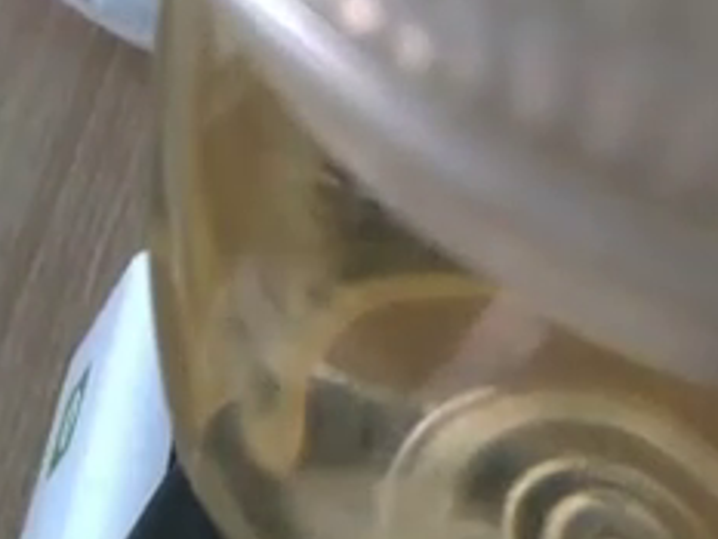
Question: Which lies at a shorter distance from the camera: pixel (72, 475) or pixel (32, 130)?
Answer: Pixel (72, 475)

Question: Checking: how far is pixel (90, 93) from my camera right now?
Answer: About 11 inches

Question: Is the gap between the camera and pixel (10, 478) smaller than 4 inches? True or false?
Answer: False

